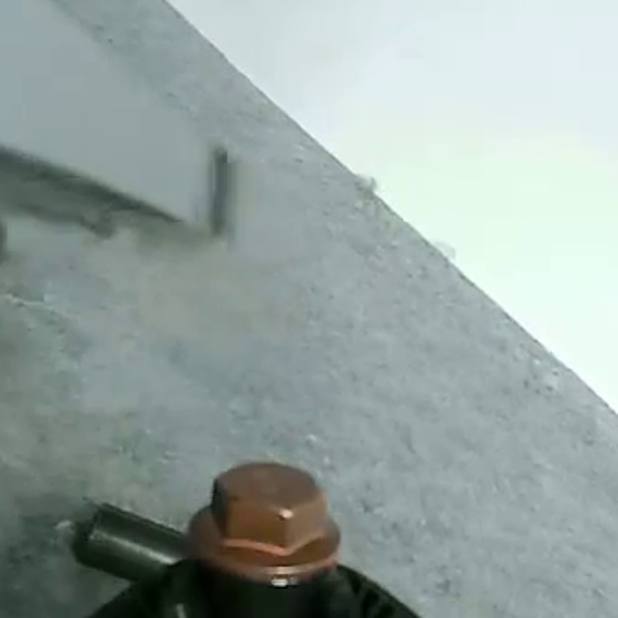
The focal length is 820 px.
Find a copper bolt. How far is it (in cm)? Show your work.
Location: (268, 529)
Edge pixels: (191, 521), (332, 521)
Size in the image = 332 - 191 = 141 px
True size ~ 2.1 cm
Distance = focal length * true size / size in the image = 820 * 2.1 / 141 = 12.2 cm
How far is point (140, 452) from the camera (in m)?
0.26
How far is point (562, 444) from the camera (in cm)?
39.2
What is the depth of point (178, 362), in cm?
29.4
